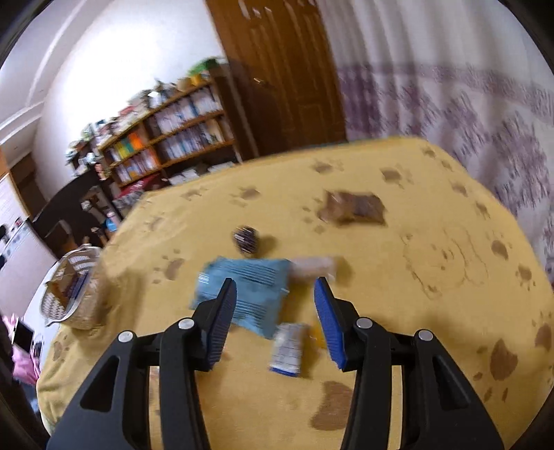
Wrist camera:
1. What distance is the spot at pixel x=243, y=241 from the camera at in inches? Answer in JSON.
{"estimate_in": 10.3}
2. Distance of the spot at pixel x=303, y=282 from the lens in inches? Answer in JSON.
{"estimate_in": 8.6}
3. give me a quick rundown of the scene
Black gripper fingers reach in from the bottom over a broad yellowish-tan surface with a few small items scattered on it, including a blue one, some pale ones and a brown one. Behind it are a shelf packed with books, a tall brown wooden panel that looks like a door, and pale walls or curtains. A light-coloured basket is over on the left.
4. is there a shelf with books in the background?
Yes, there's one at the back left.
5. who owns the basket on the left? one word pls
Unknown
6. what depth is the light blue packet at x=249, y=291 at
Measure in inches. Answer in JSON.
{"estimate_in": 7.3}
